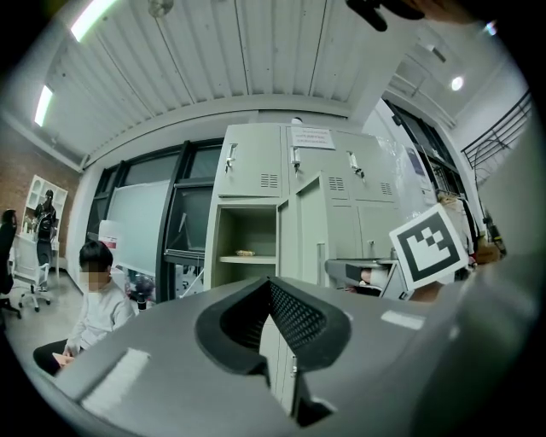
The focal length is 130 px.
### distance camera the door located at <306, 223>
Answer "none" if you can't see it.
roughly 32.5cm

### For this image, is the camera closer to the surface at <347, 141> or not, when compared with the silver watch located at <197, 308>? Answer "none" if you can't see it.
none

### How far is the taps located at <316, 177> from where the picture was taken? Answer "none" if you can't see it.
none

